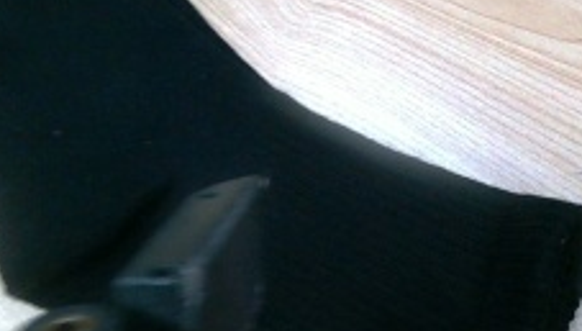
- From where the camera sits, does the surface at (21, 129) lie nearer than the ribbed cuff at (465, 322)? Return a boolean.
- False
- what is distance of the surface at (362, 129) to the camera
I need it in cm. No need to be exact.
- Around 17 cm.
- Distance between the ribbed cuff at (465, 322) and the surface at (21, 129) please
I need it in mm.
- ~156 mm
